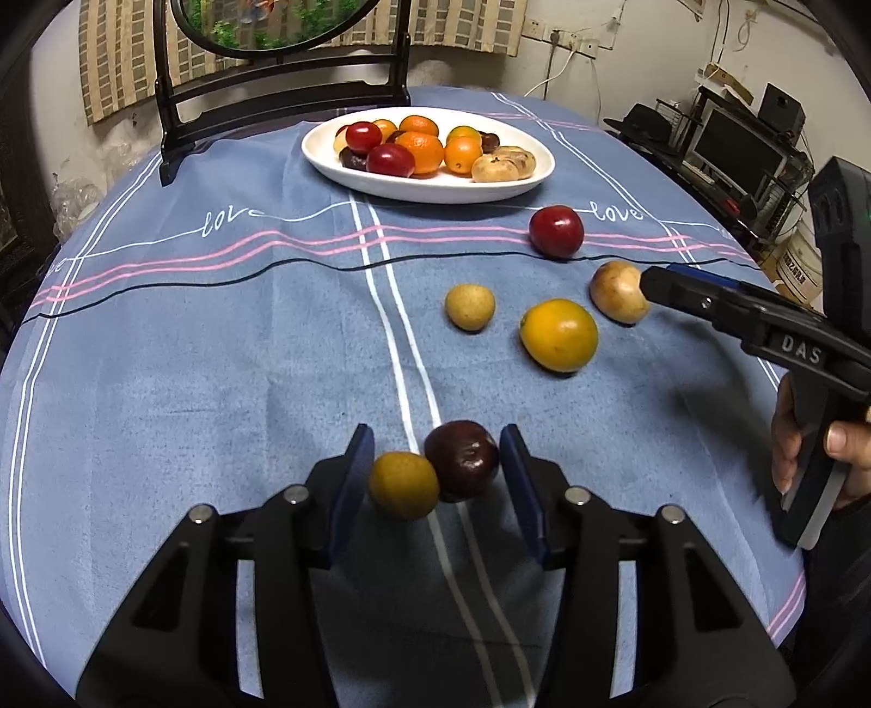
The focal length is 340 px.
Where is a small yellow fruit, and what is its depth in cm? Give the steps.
Pixel: (470, 305)
Edge pixels: (447, 295), (491, 317)
Size in the image = √((491 - 447)² + (317 - 295)²) = 49 px
Physical size ≈ 2.7 cm
Distance = focal length × physical size / size in the image = 340 × 2.7 / 49 = 18.7 cm
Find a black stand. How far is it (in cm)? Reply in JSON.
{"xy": [346, 94], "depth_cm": 36.7}
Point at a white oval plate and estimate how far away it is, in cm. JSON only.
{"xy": [442, 188], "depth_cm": 22.1}
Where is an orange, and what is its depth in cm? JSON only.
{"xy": [428, 151], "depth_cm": 25.6}
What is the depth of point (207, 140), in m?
0.356
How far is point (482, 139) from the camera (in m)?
0.321
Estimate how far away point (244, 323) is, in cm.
17.1
